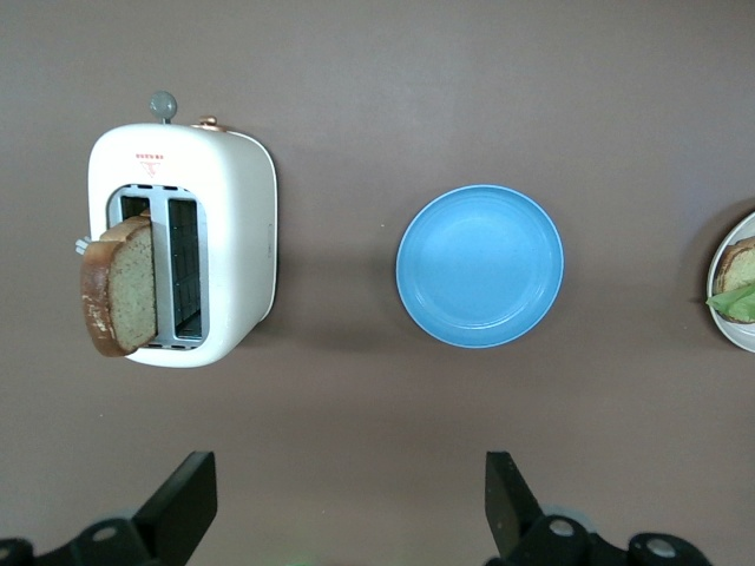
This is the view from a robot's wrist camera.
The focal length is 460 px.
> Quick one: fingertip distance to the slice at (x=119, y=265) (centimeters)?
around 28.4 cm
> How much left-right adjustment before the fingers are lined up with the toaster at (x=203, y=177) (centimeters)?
left 14.1 cm
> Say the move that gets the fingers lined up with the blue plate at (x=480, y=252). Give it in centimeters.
right 13.0 cm, up 7.1 cm
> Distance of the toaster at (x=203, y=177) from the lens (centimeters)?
around 38.7 cm
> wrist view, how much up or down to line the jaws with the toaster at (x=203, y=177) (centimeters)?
up 13.6 cm
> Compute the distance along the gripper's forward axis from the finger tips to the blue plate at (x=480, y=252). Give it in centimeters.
around 40.0 cm
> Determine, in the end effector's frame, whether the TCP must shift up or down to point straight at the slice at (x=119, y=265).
up
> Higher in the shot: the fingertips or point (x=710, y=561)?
the fingertips
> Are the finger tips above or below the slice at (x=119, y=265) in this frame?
below
